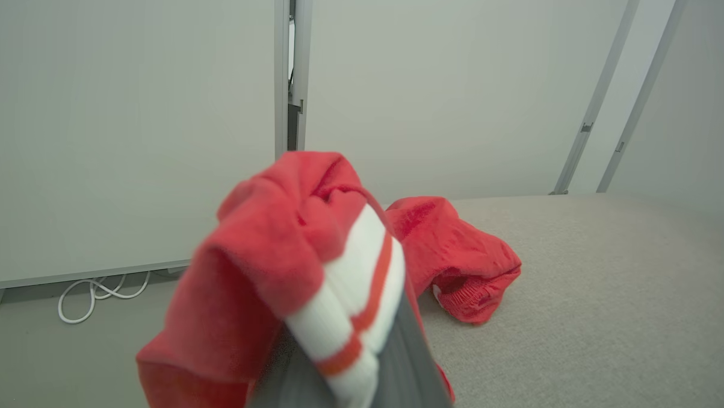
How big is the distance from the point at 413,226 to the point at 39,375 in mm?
779

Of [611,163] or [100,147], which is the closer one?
[100,147]

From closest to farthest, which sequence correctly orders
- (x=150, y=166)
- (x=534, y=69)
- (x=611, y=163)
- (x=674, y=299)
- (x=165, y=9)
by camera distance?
(x=674, y=299), (x=165, y=9), (x=150, y=166), (x=534, y=69), (x=611, y=163)

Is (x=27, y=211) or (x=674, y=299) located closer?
(x=674, y=299)

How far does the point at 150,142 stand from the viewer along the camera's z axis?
2.001 ft

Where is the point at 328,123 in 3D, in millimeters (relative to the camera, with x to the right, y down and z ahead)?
(-85, -206, 746)

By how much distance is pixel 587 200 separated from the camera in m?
0.66

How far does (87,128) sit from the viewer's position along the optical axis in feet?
1.82

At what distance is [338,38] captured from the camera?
663 mm

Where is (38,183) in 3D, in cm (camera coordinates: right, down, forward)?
(-67.0, -4.2, 55.8)

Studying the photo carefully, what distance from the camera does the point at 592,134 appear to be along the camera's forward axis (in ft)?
3.69

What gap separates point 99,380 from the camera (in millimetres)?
531

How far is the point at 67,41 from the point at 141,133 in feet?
0.64

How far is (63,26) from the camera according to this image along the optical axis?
1.557 ft

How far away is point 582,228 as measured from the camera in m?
0.52

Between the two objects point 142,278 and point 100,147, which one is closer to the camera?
point 100,147

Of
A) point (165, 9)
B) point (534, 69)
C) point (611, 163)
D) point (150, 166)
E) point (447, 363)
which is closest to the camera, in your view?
point (447, 363)

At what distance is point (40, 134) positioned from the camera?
52.7 centimetres

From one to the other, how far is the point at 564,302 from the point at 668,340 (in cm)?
10.8

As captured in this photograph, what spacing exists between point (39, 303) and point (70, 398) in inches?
12.66

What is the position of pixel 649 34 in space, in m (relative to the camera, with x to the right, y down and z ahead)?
(0.940, -0.552, 0.921)

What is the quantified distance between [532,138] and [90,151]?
125.4 cm

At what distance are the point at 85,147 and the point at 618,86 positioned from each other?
5.164ft
